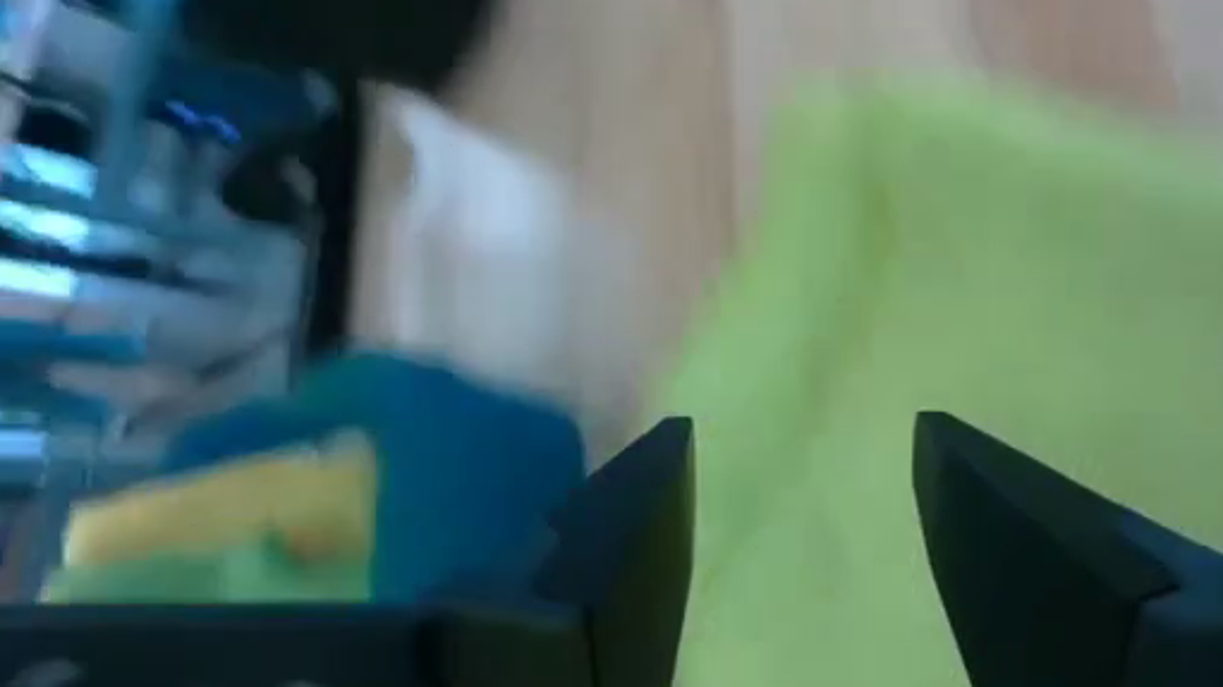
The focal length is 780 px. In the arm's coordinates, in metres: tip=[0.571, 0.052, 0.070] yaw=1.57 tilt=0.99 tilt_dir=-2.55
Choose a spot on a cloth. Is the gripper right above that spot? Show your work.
Cloth: pixel (1164, 305)
Where the gripper would land: (987, 508)
Error right in the picture ≈ 0.040 m
Error up in the picture ≈ 0.031 m
Picture right, in the arm's axes = (cos(yaw), sin(yaw)) = (cos(1.57), sin(1.57)) = (0.001, 1.000)
Picture up, in the arm's axes = (-sin(yaw), cos(yaw)) = (-1.000, 0.001)
Move = error right * picture right + error up * picture up = 0.040 * (0.001, 1.000) + 0.031 * (-1.000, 0.001) = (-0.031, 0.040) m
Target = tip + move = (0.571, 0.052) + (-0.031, 0.040) = (0.540, 0.092) m
Distance to move = sqrt((-0.031)^2 + 0.040^2) = 0.051 m
Lined up (within 0.02 m)? 0.051 >= 0.02, so no
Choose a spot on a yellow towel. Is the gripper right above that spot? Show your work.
Yellow towel: pixel (297, 494)
Where the gripper would land: (987, 508)
Error right in the picture ≈ -0.226 m
Error up in the picture ≈ 0.025 m
Picture right, in the arm's axes = (cos(yaw), sin(yaw)) = (cos(1.57), sin(1.57)) = (0.001, 1.000)
Picture up, in the arm's axes = (-sin(yaw), cos(yaw)) = (-1.000, 0.001)
Move = error right * picture right + error up * picture up = -0.226 * (0.001, 1.000) + 0.025 * (-1.000, 0.001) = (-0.025, -0.226) m
Target = tip + move = (0.571, 0.052) + (-0.025, -0.226) = (0.546, -0.174) m
Distance to move = sqrt((-0.025)^2 + (-0.226)^2) = 0.227 m
Lined up (within 0.02 m)? 0.227 >= 0.02, so no
